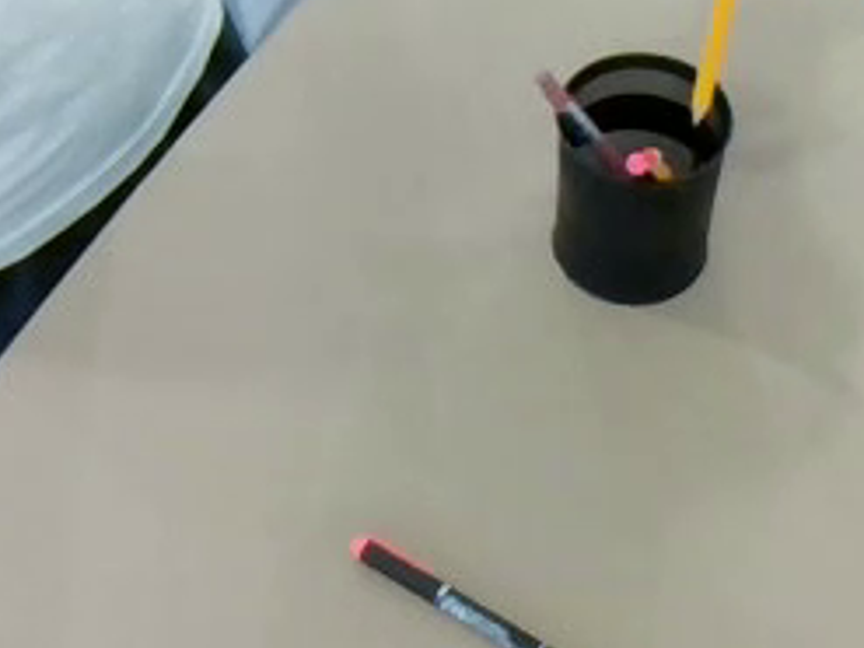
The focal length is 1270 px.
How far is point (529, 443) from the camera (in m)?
0.615
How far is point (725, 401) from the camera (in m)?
0.619
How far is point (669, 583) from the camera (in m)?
0.581
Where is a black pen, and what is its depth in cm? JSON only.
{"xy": [369, 551], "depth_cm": 58.5}
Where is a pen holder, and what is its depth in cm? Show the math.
Pixel: (631, 236)
Edges: (619, 303), (656, 57)
Size in pixels = √((656 − 619)² + (303 − 57)²) = 249 px
Real size ≈ 12.6 cm
Depth = focal length × real size / size in pixels = 1270 × 12.6 / 249 = 64.3 cm
